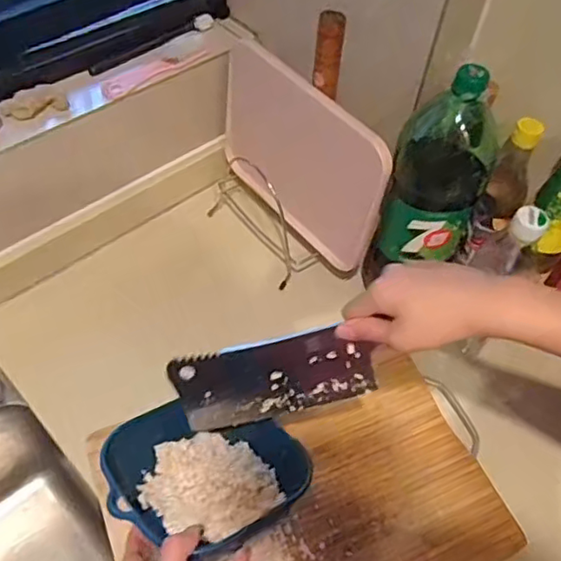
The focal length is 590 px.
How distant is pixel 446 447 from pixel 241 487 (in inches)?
9.67

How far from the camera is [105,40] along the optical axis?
84.9 cm

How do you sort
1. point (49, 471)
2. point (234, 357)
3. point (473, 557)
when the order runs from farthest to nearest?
1. point (49, 471)
2. point (473, 557)
3. point (234, 357)

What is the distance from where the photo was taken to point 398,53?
2.121 feet

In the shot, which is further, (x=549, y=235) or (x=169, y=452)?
(x=549, y=235)

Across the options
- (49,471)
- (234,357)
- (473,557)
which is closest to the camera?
(234,357)

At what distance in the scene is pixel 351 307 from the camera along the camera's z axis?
47.1 cm

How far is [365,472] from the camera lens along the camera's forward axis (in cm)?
61.7

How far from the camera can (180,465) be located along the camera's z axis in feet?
1.740

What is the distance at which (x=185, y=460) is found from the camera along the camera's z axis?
1.745 ft

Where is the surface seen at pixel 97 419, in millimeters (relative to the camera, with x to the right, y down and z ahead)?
(-205, 156, 668)

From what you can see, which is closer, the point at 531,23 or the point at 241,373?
the point at 241,373

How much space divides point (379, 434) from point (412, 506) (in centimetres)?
7.9

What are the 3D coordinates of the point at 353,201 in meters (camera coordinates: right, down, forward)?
(0.080, -0.088, 0.659)

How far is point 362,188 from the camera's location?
0.643 m

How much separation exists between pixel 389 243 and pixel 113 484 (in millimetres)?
383

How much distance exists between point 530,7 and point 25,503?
2.748 feet

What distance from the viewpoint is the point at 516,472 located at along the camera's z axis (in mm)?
641

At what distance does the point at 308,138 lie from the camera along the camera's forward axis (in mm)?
665

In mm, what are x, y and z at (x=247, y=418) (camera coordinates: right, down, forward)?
(-29, 121, 521)

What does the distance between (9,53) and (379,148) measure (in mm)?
533

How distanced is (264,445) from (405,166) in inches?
12.19
